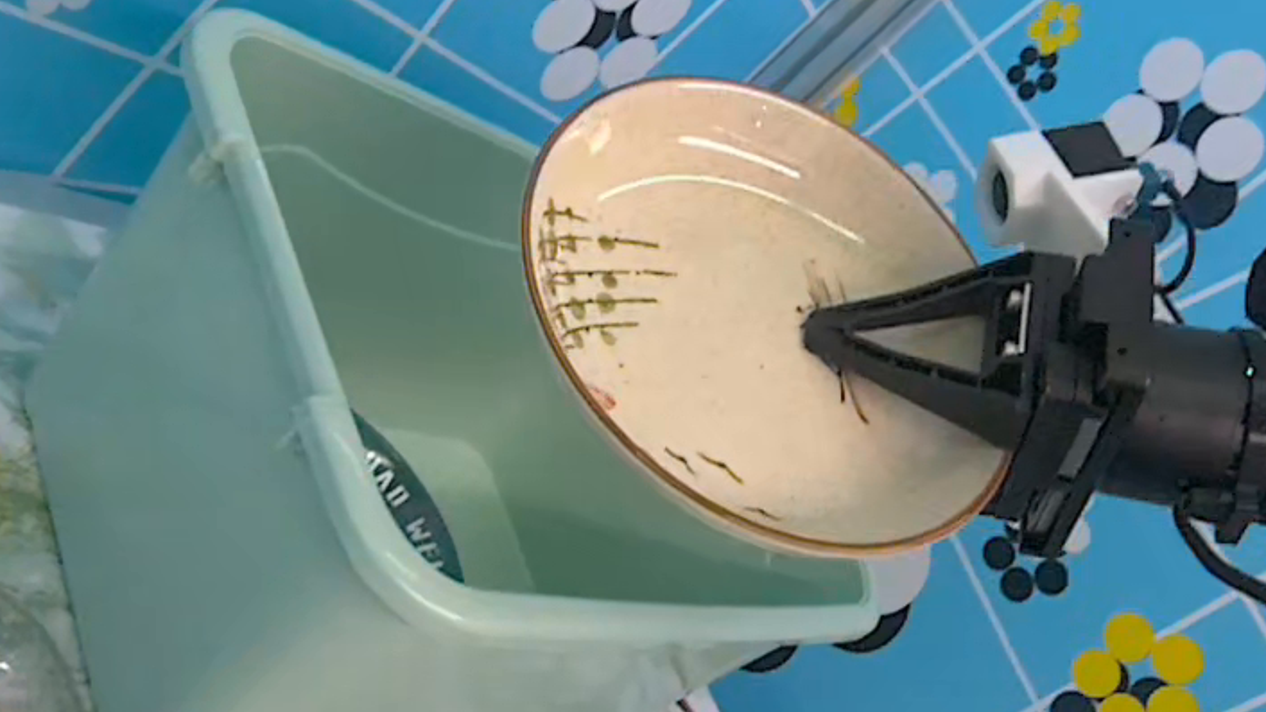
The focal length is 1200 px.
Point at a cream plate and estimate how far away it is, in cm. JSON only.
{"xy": [714, 217], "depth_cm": 43.6}
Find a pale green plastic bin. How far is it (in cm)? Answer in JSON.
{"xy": [225, 343], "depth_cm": 42.5}
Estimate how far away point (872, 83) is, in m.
0.85
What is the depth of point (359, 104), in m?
0.51
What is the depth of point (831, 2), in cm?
86.3
